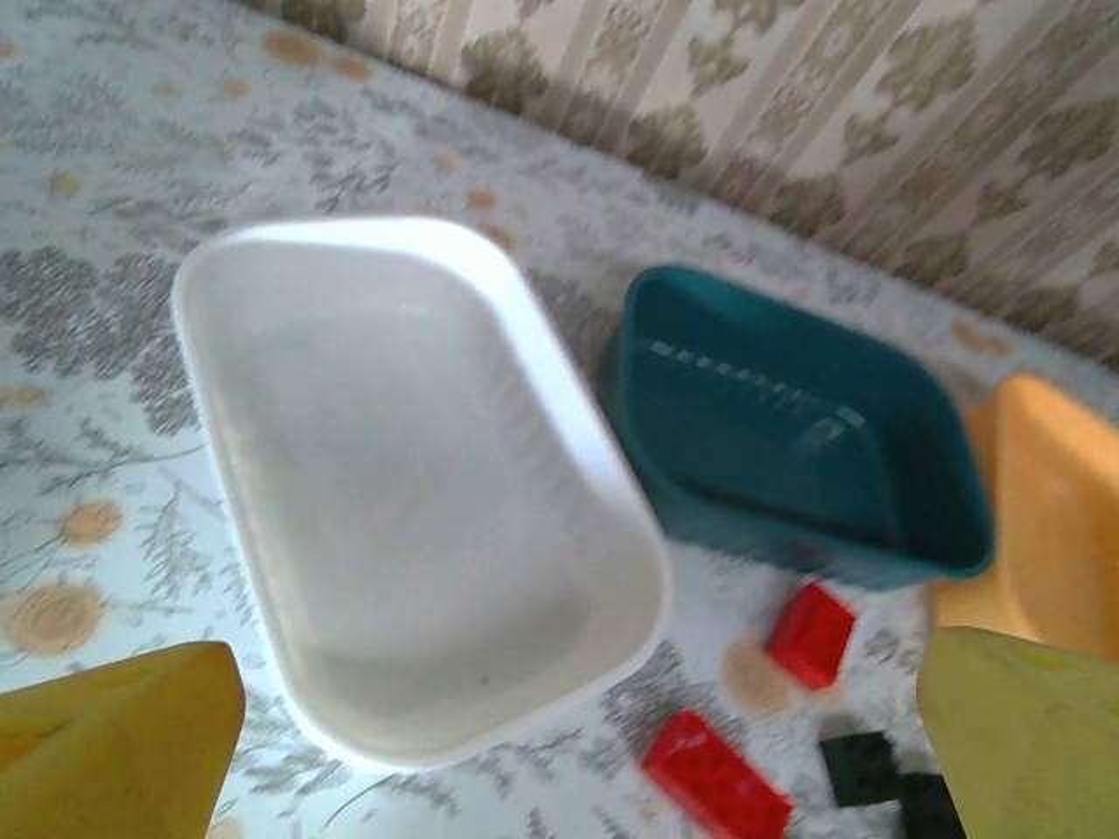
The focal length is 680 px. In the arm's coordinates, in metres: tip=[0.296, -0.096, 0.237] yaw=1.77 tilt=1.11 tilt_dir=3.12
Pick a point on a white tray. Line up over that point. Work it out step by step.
White tray: at (403, 488)
Where the gripper would land: (351, 815)
Offset right in the picture ~ 0.000 m
Offset up in the picture ~ 0.140 m
Picture right, in the arm's axes = (cos(yaw), sin(yaw)) = (cos(1.77), sin(1.77)) = (-0.198, 0.980)
Picture up, in the arm's axes = (-sin(yaw), cos(yaw)) = (-0.980, -0.198)
Move = offset right * picture right + offset up * picture up = 0.000 * (-0.198, 0.980) + 0.140 * (-0.980, -0.198) = (-0.137, -0.028) m
New position = tip + move = (0.296, -0.096) + (-0.137, -0.028) = (0.159, -0.124) m
Length of the move = sqrt((-0.137)**2 + (-0.028)**2) = 0.140 m
Lined up before the move (within 0.02 m)? 0.140 >= 0.02, so no
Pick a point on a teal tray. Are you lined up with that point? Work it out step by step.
Teal tray: at (787, 436)
Where the gripper would land: (351, 815)
Offset right in the picture ~ 0.248 m
Offset up in the picture ~ 0.231 m
Picture right, in the arm's axes = (cos(yaw), sin(yaw)) = (cos(1.77), sin(1.77)) = (-0.198, 0.980)
Picture up, in the arm's axes = (-sin(yaw), cos(yaw)) = (-0.980, -0.198)
Move = offset right * picture right + offset up * picture up = 0.248 * (-0.198, 0.980) + 0.231 * (-0.980, -0.198) = (-0.275, 0.197) m
New position = tip + move = (0.296, -0.096) + (-0.275, 0.197) = (0.021, 0.101) m
Length of the move = sqrt((-0.275)**2 + 0.197**2) = 0.338 m
Lined up (within 0.02 m)? 0.338 >= 0.02, so no
